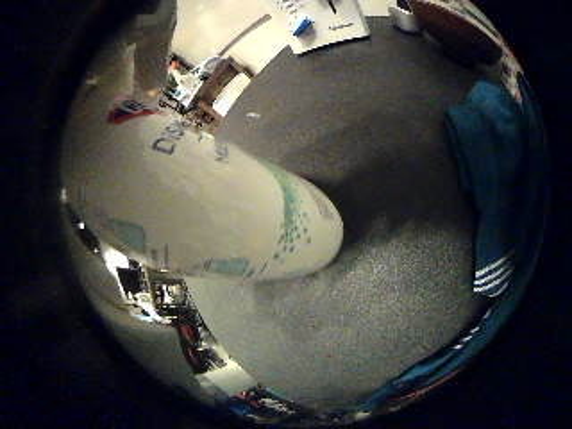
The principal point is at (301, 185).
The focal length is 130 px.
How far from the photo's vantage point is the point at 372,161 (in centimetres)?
10.1

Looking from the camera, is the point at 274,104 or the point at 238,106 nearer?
the point at 274,104

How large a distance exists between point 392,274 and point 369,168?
0.081m

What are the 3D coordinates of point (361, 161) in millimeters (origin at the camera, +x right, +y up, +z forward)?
(47, 17, 105)

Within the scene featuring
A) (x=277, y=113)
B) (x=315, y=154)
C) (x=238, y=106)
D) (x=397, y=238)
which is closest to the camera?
(x=397, y=238)

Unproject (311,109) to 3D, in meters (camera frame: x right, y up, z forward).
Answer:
(0.009, 0.087, 0.149)

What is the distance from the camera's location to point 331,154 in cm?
12.0

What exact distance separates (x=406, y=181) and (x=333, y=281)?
0.306ft

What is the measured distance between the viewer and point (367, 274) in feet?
0.255

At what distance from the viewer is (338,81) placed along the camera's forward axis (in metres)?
0.146

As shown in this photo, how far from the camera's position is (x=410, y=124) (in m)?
0.093

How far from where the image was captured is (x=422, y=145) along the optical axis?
0.275ft

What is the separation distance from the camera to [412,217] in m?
0.076

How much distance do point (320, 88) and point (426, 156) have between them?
149 millimetres

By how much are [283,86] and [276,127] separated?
0.098 meters

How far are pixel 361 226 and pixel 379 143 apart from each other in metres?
0.069

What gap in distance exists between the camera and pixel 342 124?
0.408 ft

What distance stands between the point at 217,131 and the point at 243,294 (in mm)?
335

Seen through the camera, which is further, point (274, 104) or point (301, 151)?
point (274, 104)

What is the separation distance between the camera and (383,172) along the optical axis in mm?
94

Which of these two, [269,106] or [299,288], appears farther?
[269,106]

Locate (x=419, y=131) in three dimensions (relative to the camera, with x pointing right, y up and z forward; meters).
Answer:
(0.098, 0.043, 0.087)

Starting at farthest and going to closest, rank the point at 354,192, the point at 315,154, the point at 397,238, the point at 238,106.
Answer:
1. the point at 238,106
2. the point at 315,154
3. the point at 354,192
4. the point at 397,238
